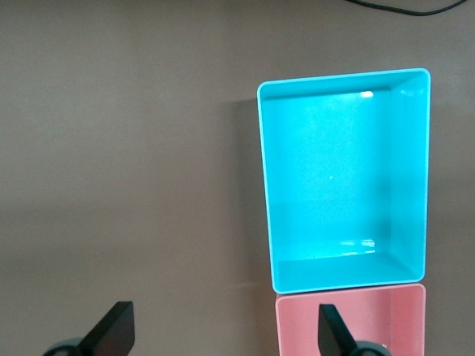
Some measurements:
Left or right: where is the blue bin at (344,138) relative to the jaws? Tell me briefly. Going by the photo, right.
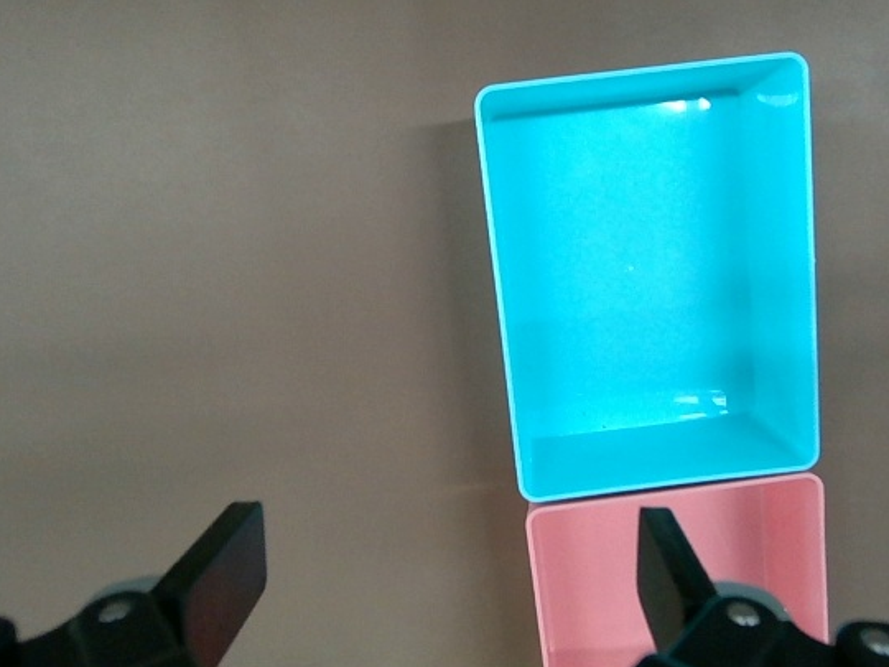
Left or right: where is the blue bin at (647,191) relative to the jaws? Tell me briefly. Going by the photo, right.
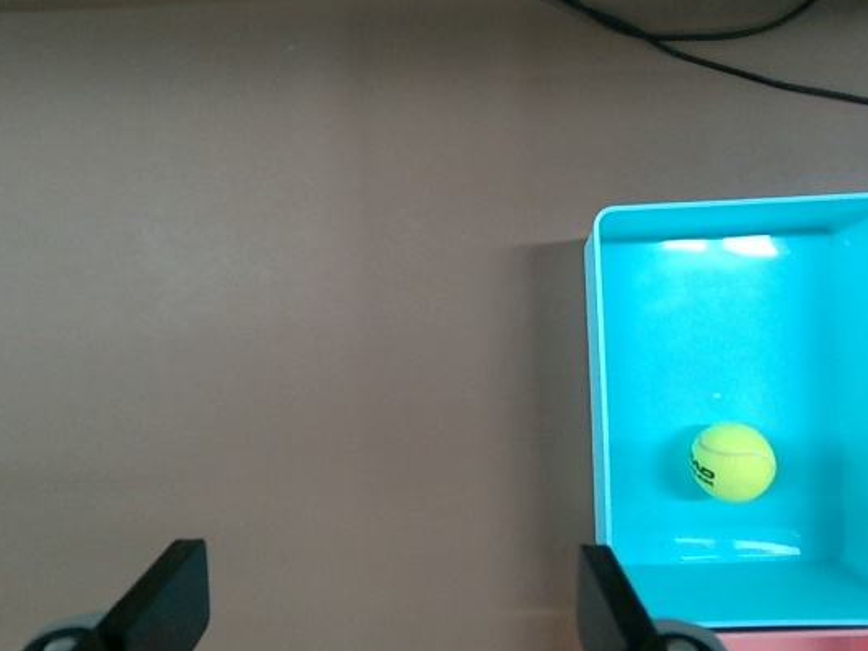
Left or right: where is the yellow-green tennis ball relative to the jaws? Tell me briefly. Going by the photo, right.
